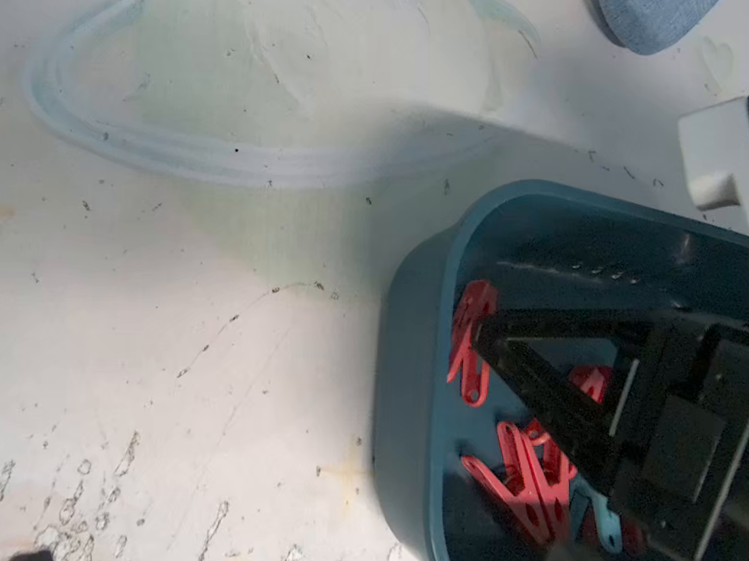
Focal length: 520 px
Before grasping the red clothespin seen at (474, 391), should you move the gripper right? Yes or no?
yes

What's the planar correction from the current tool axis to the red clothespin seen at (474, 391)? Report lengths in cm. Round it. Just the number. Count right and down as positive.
[8, 8]

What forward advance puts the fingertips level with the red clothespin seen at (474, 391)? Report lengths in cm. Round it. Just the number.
14

